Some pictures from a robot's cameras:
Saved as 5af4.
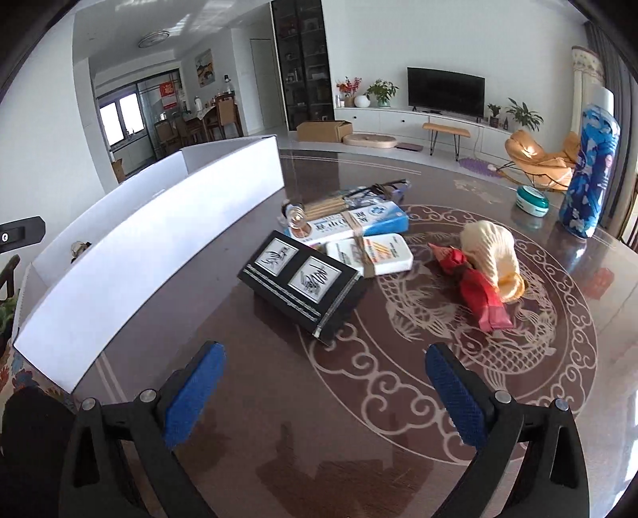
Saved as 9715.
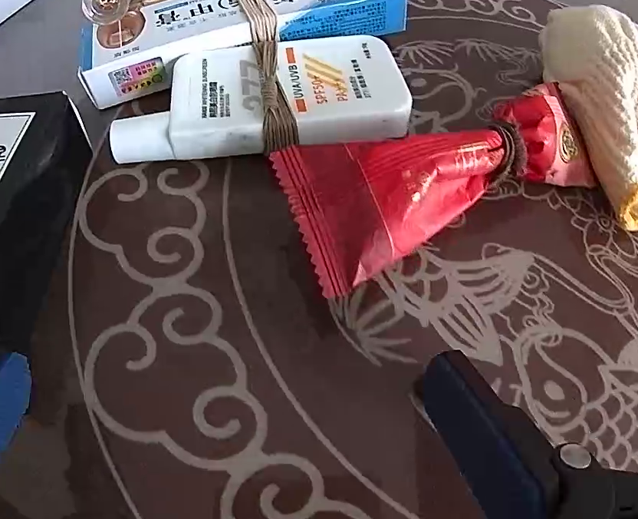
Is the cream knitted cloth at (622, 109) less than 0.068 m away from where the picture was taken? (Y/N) N.
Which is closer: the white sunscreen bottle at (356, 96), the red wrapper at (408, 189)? The red wrapper.
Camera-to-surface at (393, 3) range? 0.181 m.
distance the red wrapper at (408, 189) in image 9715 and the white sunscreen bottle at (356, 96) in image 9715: 0.052 m.
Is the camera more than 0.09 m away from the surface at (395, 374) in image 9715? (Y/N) Y.
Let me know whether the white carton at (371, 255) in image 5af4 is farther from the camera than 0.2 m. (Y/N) Y.
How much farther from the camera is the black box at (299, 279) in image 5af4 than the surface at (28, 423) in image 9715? 0.078 m.
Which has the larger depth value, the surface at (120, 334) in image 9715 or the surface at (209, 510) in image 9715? The surface at (120, 334) in image 9715.
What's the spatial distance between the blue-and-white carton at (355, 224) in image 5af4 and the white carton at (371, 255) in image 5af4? 0.046 m.
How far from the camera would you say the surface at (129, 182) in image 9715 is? 0.158 m.
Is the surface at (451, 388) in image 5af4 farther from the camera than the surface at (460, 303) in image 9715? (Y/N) N.
